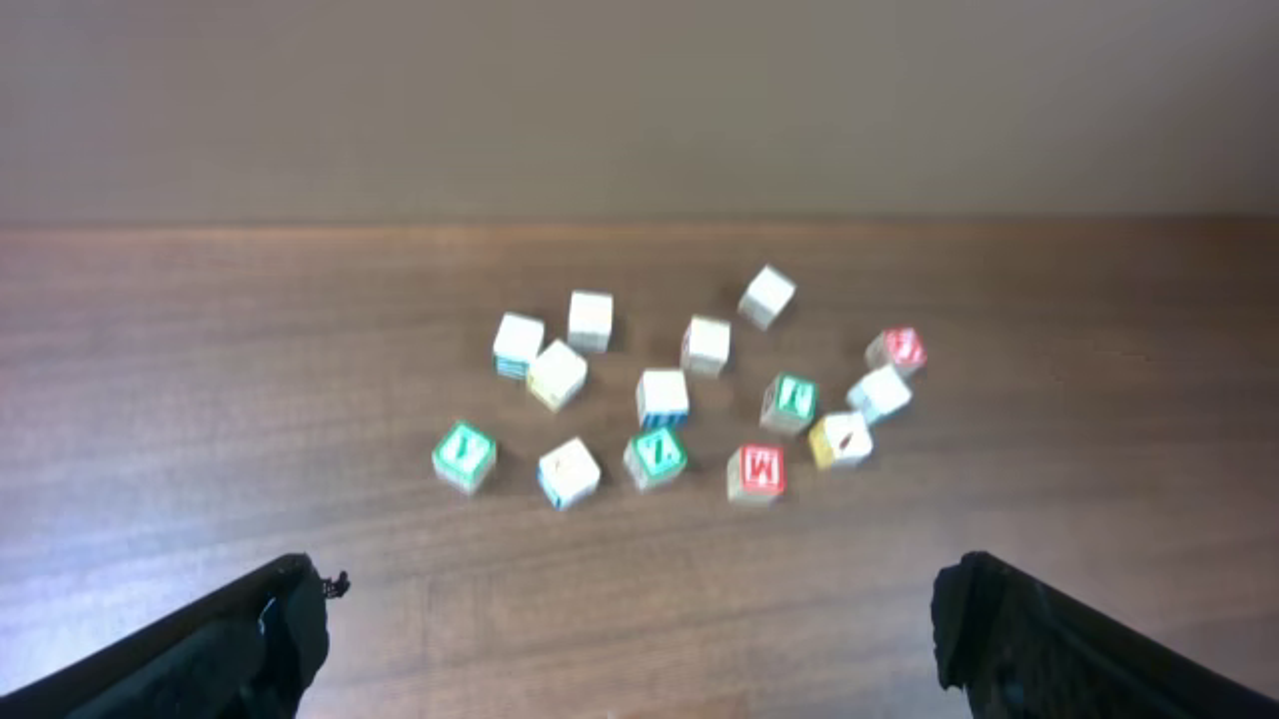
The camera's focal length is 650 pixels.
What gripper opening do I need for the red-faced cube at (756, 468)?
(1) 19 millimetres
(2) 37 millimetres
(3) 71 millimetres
2
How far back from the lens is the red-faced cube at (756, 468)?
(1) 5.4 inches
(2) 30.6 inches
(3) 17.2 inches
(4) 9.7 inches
3
